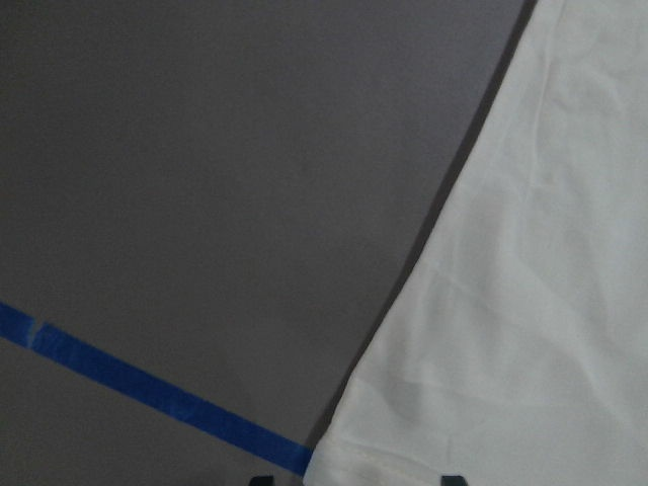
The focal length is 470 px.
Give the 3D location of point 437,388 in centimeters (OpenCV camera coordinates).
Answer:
(4.2, 5.2, 17.2)

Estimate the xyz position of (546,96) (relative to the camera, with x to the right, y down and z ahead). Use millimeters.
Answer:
(82, -55, 174)

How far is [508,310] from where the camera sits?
0.176m

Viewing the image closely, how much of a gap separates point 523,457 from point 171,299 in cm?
14.2

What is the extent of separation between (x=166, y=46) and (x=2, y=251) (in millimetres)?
84

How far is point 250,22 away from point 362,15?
1.52 inches

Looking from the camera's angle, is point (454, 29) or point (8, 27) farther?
point (454, 29)

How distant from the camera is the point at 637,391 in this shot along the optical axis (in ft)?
0.601

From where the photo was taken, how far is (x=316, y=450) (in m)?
0.165

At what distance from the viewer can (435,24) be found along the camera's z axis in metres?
0.166

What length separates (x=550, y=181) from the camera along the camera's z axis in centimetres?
17.6

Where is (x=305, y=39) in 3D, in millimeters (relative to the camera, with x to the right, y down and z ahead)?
(-7, -70, 160)

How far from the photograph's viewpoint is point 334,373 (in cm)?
16.9

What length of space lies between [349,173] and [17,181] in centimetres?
10.8

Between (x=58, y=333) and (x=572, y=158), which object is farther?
(x=572, y=158)

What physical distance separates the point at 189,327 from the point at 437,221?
95mm

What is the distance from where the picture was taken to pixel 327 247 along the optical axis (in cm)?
16.5

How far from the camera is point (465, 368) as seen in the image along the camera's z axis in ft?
0.572

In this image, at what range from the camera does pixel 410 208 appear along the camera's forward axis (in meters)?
0.169

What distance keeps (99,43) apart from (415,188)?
0.115 metres

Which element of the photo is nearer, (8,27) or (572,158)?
(8,27)
